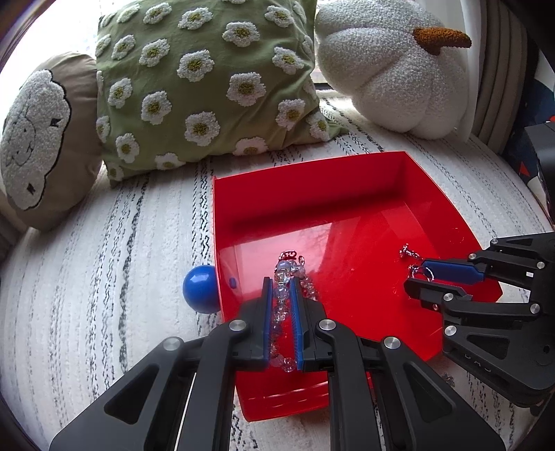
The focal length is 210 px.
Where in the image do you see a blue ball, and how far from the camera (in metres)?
(200, 293), 0.127 metres

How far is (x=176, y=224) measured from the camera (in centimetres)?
22.2

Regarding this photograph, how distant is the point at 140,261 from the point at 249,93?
232 millimetres

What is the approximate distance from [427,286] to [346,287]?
68 millimetres

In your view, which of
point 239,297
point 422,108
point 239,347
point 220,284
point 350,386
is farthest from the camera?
point 422,108

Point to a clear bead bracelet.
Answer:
(283, 277)

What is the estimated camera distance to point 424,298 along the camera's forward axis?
0.118 m

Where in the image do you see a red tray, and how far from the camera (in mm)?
(312, 194), 207 mm

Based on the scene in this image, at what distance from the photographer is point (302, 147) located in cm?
29.4

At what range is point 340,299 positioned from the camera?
0.161 meters

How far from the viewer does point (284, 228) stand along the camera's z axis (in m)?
0.206

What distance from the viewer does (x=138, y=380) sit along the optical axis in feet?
0.141

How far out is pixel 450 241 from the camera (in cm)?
15.3

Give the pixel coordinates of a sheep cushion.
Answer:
[35,138]

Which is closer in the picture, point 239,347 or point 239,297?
point 239,347

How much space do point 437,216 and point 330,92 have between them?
15.44 inches

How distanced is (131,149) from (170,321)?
0.234 m

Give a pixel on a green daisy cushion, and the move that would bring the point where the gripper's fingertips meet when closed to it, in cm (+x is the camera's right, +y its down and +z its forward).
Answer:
(207, 80), offset (-8.3, -21.7, 7.2)

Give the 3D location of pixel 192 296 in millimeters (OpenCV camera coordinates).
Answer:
(-55, 43, 128)

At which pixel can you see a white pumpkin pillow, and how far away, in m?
(392, 69), 0.221 m

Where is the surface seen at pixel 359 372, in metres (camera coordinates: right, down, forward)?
(0.025, 0.042, 0.050)

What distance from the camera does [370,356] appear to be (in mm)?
60

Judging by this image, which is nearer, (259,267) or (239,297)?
(239,297)
